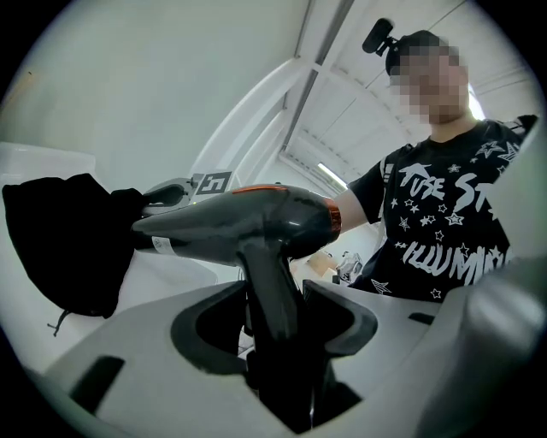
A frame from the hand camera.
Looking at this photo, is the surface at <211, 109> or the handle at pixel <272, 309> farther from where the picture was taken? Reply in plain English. The surface at <211, 109>, by depth.
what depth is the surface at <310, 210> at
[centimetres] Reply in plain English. I'd estimate 10.4 centimeters.
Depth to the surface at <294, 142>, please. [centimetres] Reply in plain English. That's 309.1 centimeters.
